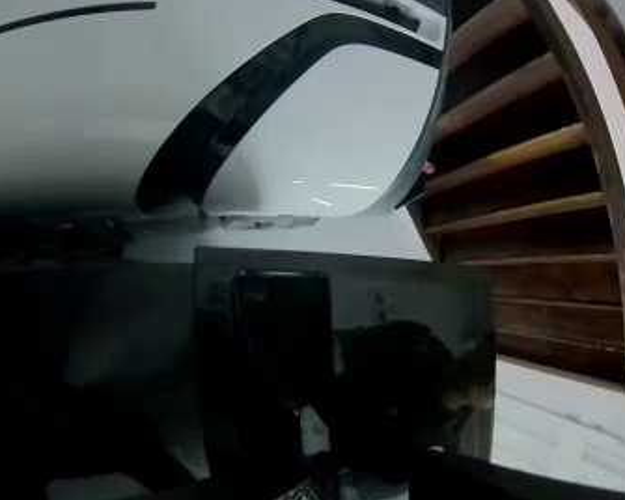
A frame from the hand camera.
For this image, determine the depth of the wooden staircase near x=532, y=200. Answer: 1079 millimeters
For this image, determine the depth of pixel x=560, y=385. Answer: 1083 millimeters
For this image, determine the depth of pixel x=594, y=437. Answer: 808 millimeters
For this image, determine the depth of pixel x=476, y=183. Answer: 1443 millimeters
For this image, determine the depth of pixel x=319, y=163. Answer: 444 millimeters
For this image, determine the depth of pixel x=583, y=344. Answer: 1028 millimeters
